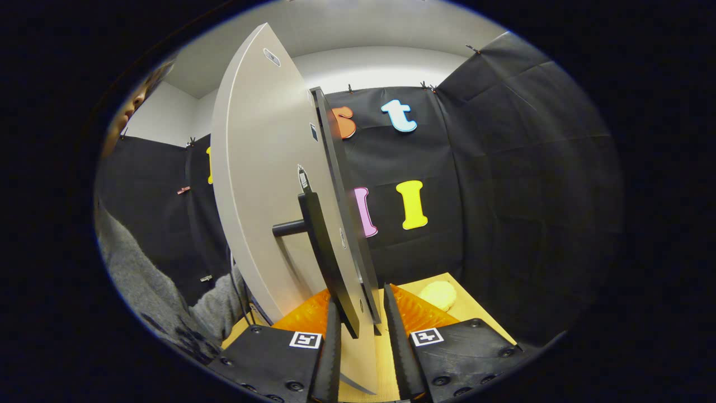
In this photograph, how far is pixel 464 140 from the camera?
0.868m

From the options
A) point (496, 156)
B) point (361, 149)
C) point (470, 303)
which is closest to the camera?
point (470, 303)

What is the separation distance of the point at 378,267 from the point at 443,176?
2.399 ft

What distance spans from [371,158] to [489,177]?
26.62 inches

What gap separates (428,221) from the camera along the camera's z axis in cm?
99.8

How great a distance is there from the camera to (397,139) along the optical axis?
0.972 meters

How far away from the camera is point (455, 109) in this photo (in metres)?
0.850

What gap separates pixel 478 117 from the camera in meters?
0.711

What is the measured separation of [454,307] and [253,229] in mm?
749

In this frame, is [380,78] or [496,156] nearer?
[496,156]

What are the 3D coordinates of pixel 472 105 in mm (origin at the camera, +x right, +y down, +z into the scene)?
(645, -646, 709)

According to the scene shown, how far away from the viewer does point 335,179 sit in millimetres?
422

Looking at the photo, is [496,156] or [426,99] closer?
[496,156]

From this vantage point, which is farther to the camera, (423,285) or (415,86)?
(415,86)

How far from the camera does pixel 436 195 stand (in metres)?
0.992

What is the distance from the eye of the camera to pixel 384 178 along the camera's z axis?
0.977 metres

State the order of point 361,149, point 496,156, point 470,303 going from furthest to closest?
point 361,149 → point 496,156 → point 470,303

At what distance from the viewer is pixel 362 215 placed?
981 mm

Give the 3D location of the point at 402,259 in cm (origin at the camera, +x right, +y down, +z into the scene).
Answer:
(25.8, 36.2, 100.5)

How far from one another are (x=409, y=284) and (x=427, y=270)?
0.744 ft

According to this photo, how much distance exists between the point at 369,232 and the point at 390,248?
0.545 feet

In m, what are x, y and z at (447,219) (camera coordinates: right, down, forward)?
(0.543, 0.095, 1.002)

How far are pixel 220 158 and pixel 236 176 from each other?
0.016 metres
